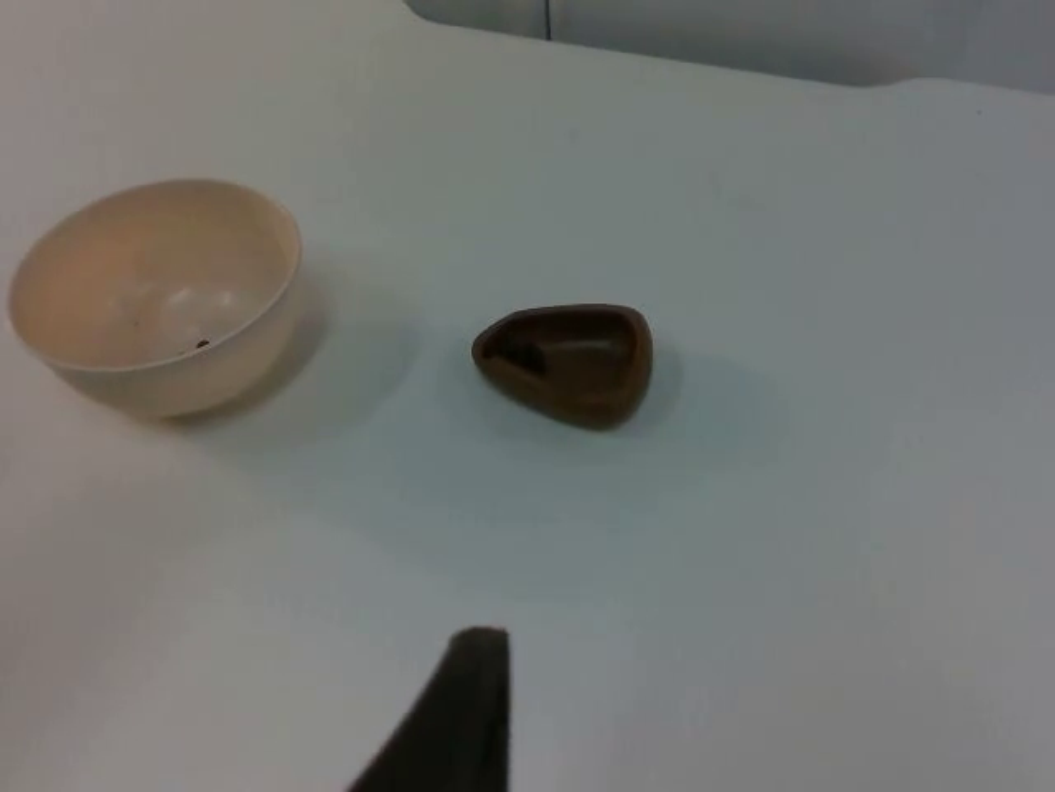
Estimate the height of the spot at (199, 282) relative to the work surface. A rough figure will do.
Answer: 16mm
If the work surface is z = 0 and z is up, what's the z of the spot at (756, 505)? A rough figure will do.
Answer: 0mm
